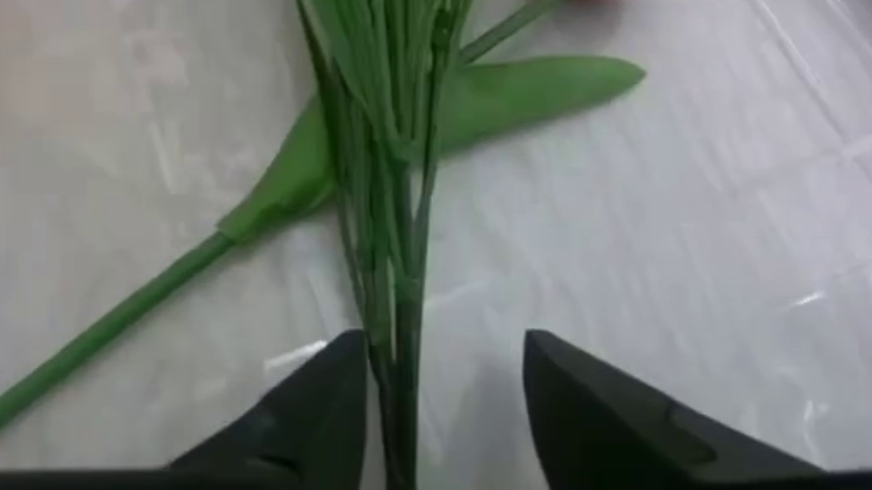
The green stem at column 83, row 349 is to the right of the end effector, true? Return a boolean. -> False
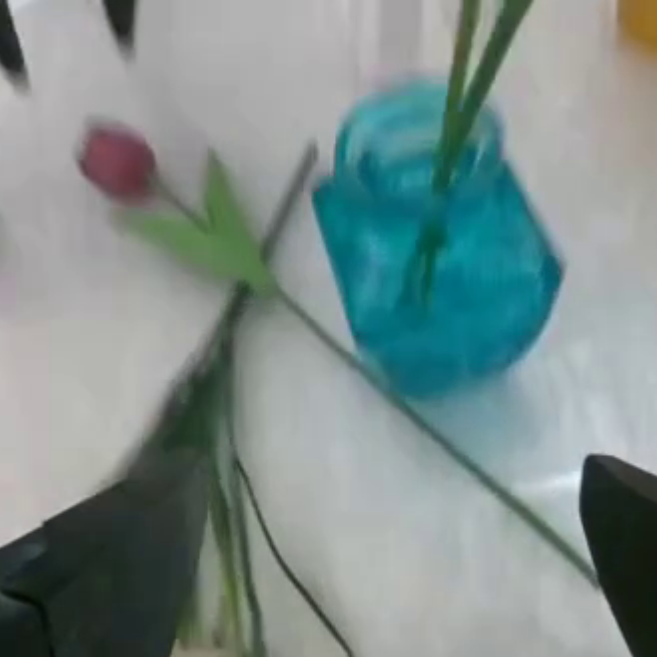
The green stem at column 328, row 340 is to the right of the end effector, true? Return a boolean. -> False
